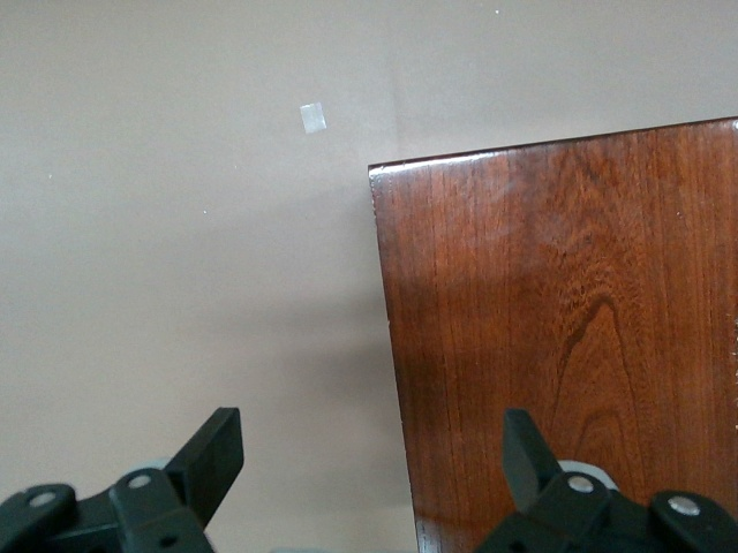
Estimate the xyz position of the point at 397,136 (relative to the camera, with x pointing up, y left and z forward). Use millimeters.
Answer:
(163, -28, 503)

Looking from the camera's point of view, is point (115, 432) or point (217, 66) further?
point (115, 432)

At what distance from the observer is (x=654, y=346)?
327mm

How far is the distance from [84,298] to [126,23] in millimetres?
319

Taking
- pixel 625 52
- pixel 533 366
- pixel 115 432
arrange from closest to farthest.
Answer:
pixel 533 366
pixel 625 52
pixel 115 432

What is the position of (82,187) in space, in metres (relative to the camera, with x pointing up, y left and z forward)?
(0.110, 0.338, 0.516)

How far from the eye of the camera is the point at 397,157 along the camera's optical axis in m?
0.507

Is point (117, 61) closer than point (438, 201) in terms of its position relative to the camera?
No

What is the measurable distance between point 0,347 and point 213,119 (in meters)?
0.392

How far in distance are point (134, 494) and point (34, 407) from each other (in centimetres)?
60.4

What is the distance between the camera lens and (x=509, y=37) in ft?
1.584

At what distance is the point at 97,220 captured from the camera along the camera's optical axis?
20.58 inches

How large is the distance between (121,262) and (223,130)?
0.654 feet

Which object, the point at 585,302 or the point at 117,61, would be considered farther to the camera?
the point at 117,61

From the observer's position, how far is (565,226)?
0.312 meters

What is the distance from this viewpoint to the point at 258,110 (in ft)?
1.637

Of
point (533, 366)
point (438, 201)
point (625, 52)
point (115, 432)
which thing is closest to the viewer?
point (438, 201)

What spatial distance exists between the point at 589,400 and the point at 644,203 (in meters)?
0.149

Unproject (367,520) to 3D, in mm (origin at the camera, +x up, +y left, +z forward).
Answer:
(-316, 7, 588)

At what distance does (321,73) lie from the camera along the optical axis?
491 millimetres

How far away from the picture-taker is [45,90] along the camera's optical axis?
498mm

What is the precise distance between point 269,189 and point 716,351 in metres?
0.447

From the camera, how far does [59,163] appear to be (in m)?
0.512
